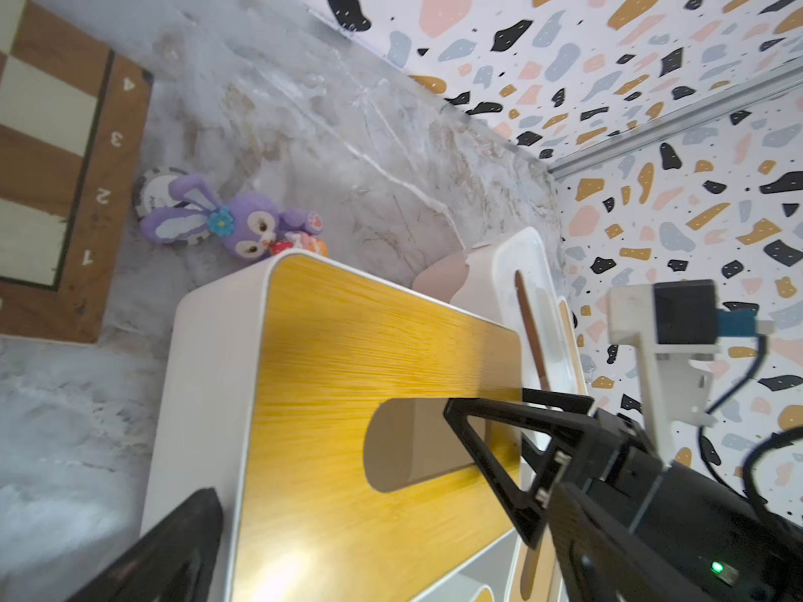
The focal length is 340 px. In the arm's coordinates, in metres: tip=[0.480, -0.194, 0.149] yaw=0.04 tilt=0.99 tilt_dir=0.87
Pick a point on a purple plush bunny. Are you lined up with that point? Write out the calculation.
Purple plush bunny: at (234, 219)
Where the gripper would land if lowered straight down: (317, 481)
Gap right in the image ≈ -0.010 m
Gap up in the image ≈ 0.114 m
Image right, in the arm's axes = (cos(yaw), sin(yaw)) = (cos(0.04), sin(0.04)) = (0.999, 0.040)
Image up, in the arm's axes = (-sin(yaw), cos(yaw)) = (-0.040, 0.999)
Move = gap right · image right + gap up · image up = -0.010 · (0.999, 0.040) + 0.114 · (-0.040, 0.999) = (-0.015, 0.113) m
Target = tip + move = (0.480, -0.194) + (-0.015, 0.113) = (0.465, -0.081) m
Distance to move = √((-0.015)² + 0.113²) = 0.114 m
Lined up (within 0.02 m)? 0.114 ≥ 0.02, so no
